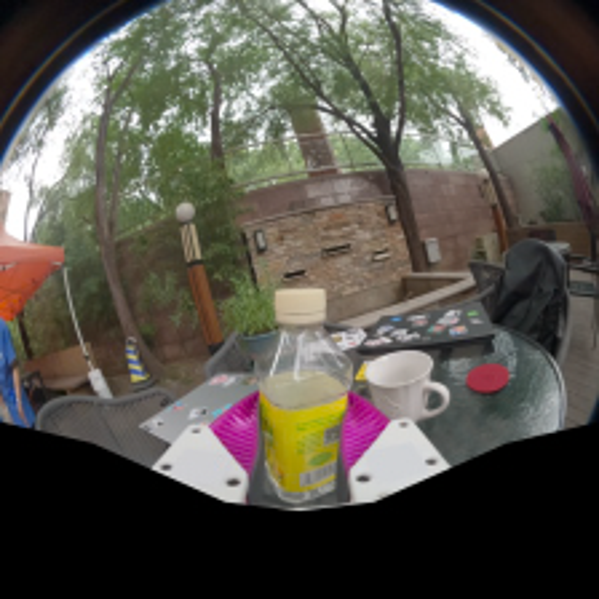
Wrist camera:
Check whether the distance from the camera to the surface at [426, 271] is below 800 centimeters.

yep

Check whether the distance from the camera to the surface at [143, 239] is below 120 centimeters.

nope

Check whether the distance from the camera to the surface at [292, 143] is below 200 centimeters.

nope

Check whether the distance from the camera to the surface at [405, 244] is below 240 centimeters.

nope

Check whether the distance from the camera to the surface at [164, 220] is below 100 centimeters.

nope

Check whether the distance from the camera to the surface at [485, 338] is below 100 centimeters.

yep

